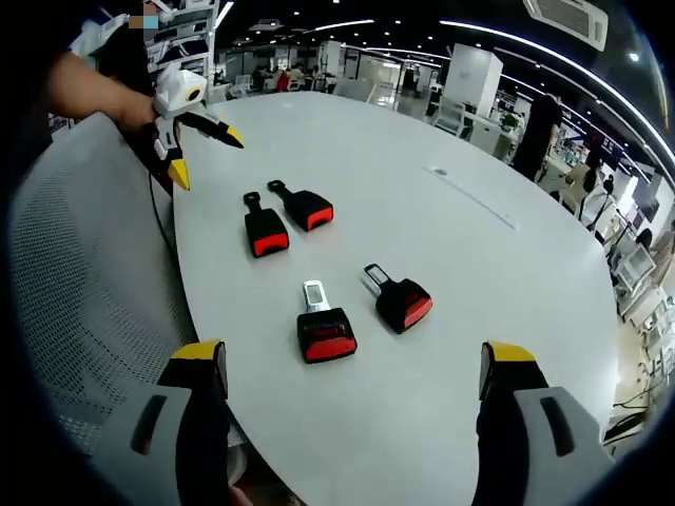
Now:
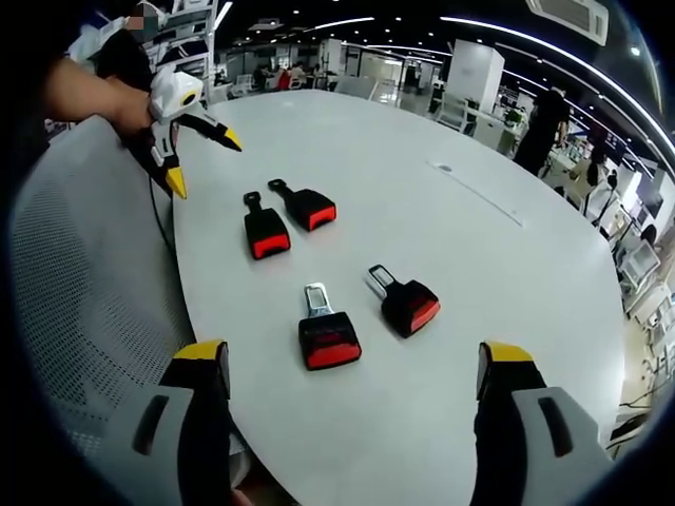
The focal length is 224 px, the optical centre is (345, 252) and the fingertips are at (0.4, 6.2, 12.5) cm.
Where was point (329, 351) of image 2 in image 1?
[326, 344]
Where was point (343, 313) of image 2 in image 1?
[339, 309]
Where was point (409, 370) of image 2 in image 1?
[404, 365]
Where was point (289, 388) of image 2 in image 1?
[287, 381]
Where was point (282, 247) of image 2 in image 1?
[280, 245]
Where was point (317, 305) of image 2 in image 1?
[315, 301]
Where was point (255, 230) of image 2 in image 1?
[255, 229]
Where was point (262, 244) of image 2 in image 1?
[261, 242]
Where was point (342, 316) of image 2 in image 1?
[338, 312]
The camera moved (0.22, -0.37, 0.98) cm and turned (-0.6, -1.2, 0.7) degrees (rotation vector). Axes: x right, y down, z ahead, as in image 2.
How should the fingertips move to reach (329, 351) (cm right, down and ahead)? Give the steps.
In image 1: (326, 344)
Lens distortion: small
Without the rotation = (326, 344) rotated by (0.6, 1.2, -0.7) degrees = (332, 341)
Parallax in y = 341 - 351 = -10 px
Pixels from centre = 341 - 252 = 89 px
Depth = (focal length × move down - pixels from centre × move ahead) / parallax = (224 × (-0.37) - 89 × 0.98) / (-10) = (-82.88 - 87.22) / (-10) = -170.1 / (-10) = 17.0 cm
Right of the camera ≈ -1.3 cm
Down from the camera ≈ 8.1 cm
Offset = (right, down, depth) - fingertips = (-1.3, 8.1, 17.0) - (0.4, 6.2, 12.5) = (-1.7, 1.9, 4.5) cm
Between the fingers? no
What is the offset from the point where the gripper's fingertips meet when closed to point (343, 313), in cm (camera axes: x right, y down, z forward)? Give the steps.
In image 1: (339, 309)
Lens distortion: small
Without the rotation = (339, 309) rotated by (0.6, 1.2, -0.7) degrees = (344, 307)
Parallax in y = 307 - 313 = -6 px, too small to triangulate
Depth by eye ≈ 20.6 cm
Right of the camera ≈ -0.3 cm
Down from the camera ≈ 5.8 cm
Offset = (right, down, depth) - fingertips = (-0.3, 5.8, 20.6) - (0.4, 6.2, 12.5) = (-0.7, -0.4, 8.1) cm
Between the fingers? no
